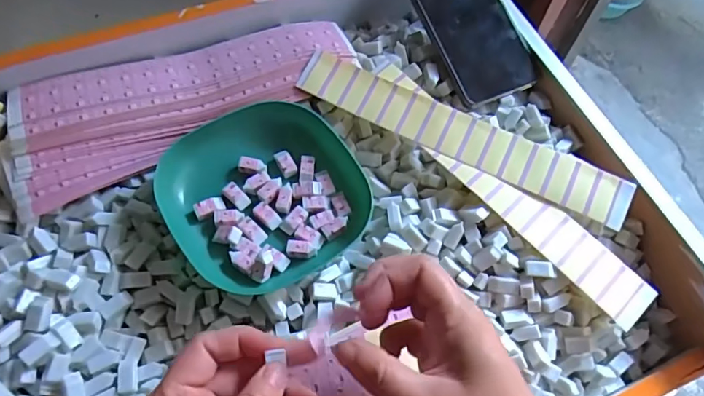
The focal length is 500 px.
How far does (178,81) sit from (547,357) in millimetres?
343

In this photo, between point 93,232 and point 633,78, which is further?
point 633,78

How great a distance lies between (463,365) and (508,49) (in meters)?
0.300

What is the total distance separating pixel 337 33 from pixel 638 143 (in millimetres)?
969

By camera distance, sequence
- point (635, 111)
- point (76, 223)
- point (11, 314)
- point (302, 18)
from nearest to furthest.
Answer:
point (11, 314) → point (76, 223) → point (302, 18) → point (635, 111)

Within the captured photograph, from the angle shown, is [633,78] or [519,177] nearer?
[519,177]

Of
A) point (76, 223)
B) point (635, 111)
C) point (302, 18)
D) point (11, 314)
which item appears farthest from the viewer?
point (635, 111)

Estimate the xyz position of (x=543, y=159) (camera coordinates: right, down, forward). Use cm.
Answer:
(14.6, -3.0, 38.4)

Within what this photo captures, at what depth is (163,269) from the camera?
0.351 metres

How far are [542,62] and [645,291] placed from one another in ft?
0.659

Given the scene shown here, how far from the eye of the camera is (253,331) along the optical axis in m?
0.263

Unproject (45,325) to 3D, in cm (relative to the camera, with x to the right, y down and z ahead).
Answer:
(-19.4, 8.0, 31.6)

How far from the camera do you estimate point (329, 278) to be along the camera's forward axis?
0.360 meters

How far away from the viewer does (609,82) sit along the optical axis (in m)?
1.220

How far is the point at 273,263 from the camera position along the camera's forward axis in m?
0.349

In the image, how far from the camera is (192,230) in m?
0.355

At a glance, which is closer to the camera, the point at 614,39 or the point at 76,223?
the point at 76,223

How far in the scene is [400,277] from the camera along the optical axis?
0.264 meters

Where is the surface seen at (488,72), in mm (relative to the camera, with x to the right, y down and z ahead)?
(117, -107, 428)

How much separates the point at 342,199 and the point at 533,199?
0.142 m

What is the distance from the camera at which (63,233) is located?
35.7 centimetres

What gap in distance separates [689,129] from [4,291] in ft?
4.555

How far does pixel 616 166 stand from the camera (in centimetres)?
39.2
